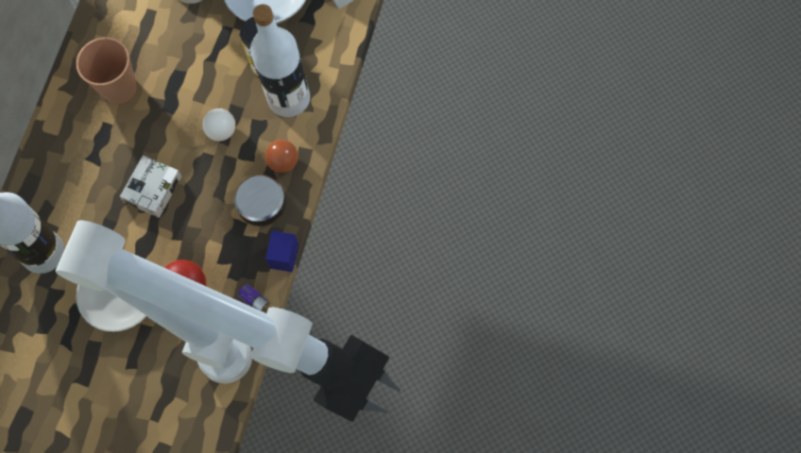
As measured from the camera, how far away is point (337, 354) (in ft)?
5.52

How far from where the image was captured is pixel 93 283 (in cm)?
151.8

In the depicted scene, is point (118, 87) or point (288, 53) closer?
point (288, 53)

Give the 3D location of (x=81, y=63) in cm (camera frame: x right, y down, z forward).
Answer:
(-55.2, -28.2, 204.6)

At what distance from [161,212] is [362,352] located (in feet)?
1.71

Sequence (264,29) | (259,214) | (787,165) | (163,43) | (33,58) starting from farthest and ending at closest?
(787,165) > (33,58) > (163,43) > (259,214) > (264,29)

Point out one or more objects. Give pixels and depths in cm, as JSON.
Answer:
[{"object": "block", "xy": [281, 251], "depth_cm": 195.2}, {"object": "ball", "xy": [218, 125], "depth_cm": 203.5}]

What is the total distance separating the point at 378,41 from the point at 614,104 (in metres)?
0.65

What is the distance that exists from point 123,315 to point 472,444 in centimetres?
110.3

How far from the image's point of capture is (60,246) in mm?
2010

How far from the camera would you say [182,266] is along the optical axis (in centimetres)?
193.6

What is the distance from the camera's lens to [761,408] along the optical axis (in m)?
2.80

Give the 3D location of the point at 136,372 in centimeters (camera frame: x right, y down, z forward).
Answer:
(-43.6, 24.1, 195.1)

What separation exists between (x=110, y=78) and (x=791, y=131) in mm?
1772

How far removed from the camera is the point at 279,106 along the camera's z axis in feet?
6.74

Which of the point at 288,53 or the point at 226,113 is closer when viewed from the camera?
the point at 288,53

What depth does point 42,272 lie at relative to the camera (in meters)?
2.01

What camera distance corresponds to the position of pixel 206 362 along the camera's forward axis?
182.9 cm
